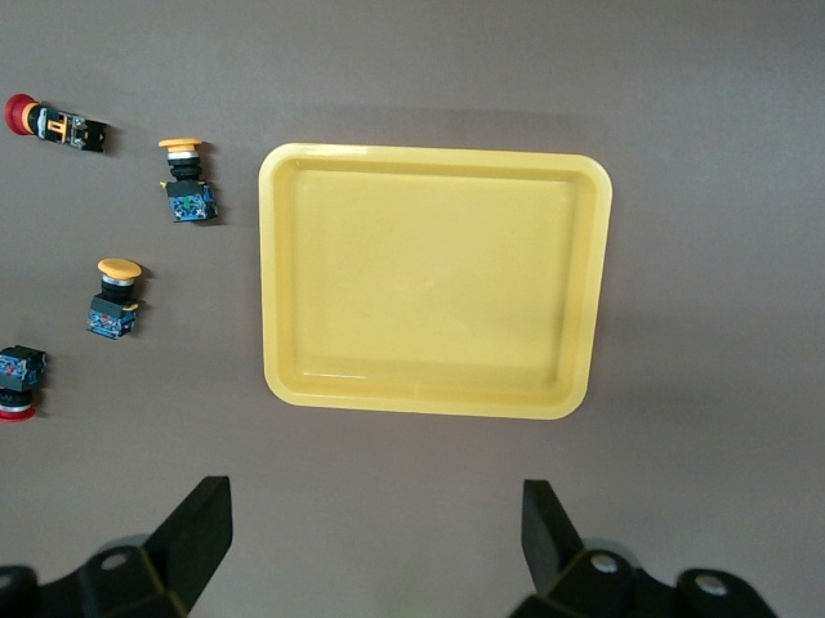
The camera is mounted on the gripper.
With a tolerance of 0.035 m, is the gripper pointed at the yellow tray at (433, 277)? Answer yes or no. no
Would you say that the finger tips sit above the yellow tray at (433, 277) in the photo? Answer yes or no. no
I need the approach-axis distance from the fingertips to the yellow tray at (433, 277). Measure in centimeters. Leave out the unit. 36.4
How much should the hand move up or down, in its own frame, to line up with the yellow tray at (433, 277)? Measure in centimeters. up: 5.3
